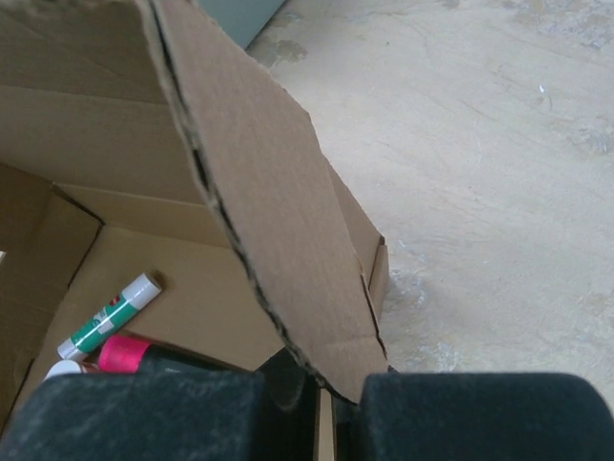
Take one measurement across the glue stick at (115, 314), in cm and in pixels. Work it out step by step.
True span ≈ 8.2 cm
Endpoints: (64, 359), (154, 280)
Apparent span = √((154 − 64)² + (359 − 280)²) = 120 px
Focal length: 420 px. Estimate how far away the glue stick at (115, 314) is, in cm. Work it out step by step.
Distance from the camera = focal length × true span ÷ apparent span = 420 × 8.2 ÷ 120 = 28.7 cm
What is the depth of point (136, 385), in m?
0.037
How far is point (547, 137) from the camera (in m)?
0.335
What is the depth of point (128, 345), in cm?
29.7
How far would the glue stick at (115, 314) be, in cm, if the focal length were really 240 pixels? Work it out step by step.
Distance from the camera = focal length × true span ÷ apparent span = 240 × 8.2 ÷ 120 = 16.4 cm
